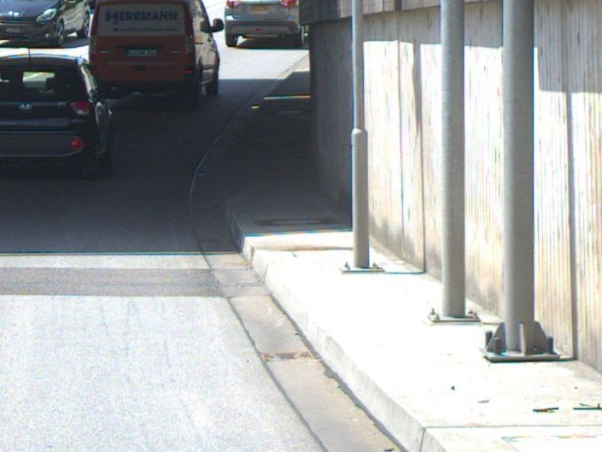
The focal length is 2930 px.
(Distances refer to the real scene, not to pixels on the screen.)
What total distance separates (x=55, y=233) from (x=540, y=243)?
12.7 m

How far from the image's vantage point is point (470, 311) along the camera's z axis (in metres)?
16.9

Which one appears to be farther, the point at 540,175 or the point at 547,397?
the point at 540,175

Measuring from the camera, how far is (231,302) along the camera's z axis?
2050 centimetres

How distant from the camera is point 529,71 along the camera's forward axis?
16792 millimetres

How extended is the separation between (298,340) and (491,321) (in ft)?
5.10

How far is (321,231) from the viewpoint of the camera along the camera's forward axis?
83.9 feet

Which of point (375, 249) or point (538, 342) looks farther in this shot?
point (375, 249)

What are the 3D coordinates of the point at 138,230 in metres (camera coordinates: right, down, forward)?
(-1.54, 0.04, 27.85)

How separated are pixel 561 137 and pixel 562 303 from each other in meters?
0.88

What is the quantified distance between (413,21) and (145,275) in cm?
286

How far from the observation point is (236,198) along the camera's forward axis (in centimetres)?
3195

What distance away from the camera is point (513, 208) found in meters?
17.6

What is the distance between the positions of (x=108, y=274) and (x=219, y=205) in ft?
28.1

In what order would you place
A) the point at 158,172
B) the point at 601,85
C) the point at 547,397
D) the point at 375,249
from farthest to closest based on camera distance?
the point at 158,172 → the point at 375,249 → the point at 601,85 → the point at 547,397

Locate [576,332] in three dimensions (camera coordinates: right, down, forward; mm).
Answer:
(1446, 558, 15561)

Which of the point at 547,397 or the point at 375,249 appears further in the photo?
the point at 375,249

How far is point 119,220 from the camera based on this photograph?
2877 centimetres

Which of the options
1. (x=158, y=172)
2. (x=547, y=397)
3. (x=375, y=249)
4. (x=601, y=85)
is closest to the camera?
(x=547, y=397)

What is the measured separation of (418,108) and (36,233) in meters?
5.75

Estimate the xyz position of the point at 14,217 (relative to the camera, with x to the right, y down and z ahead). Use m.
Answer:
(-2.85, -0.08, 29.14)

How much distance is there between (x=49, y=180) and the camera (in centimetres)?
3442

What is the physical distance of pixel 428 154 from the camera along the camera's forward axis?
21.8 metres
